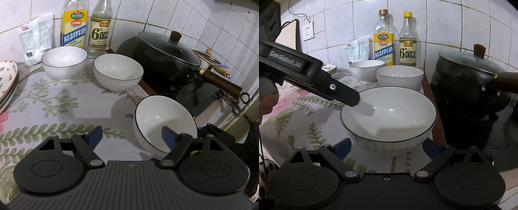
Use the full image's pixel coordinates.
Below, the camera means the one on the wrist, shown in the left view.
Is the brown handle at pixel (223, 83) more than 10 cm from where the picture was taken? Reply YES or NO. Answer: YES.
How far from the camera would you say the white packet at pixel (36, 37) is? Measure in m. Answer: 0.228 m.
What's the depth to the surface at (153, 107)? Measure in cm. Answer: 22.0 cm.
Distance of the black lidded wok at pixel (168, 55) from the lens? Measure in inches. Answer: 11.7 in.
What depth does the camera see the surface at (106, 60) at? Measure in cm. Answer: 29.0 cm.
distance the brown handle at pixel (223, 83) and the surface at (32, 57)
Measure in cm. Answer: 51.5 cm.
